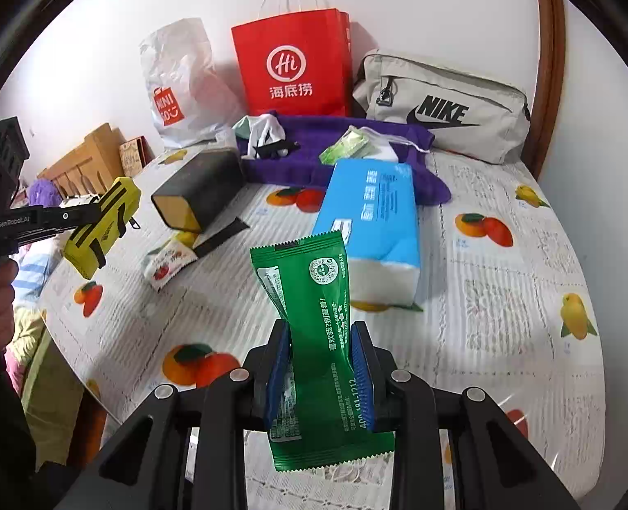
| far object point (275, 381) vs point (289, 129) | Point (289, 129). |
| farthest of point (297, 399) and point (218, 225) | Point (218, 225). |
| point (160, 363) distance from lens | 7.4 in. |
| 3D dist point (150, 248) to point (218, 225) | 4.3 in. |
| estimated depth of point (184, 153) | 20.1 in. |
| range point (289, 129) to point (297, 399) | 20.0 in. |
| depth of point (150, 248) | 11.8 in. |
| Euclidean distance point (160, 363) to point (184, 153) | 19.6 in. |
